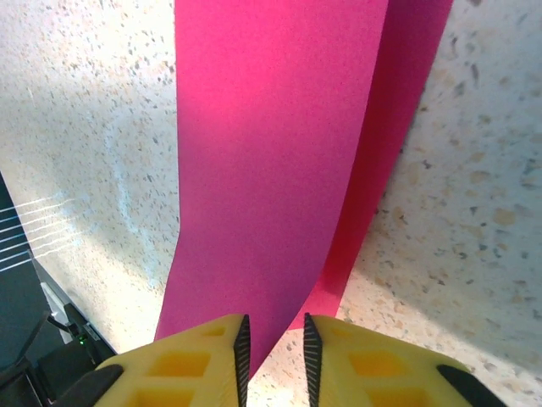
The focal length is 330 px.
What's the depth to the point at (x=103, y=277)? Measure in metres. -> The camera is 0.323 metres from the point at (x=103, y=277).
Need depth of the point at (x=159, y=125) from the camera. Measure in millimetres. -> Its depth is about 159 millimetres.
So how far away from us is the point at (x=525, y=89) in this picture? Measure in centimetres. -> Its depth is about 6.4 centimetres.
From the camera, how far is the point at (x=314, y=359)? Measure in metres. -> Roughly 0.075 metres from the viewpoint.
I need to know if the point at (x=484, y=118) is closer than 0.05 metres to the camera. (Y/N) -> N.
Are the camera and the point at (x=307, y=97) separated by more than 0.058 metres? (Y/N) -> Y.
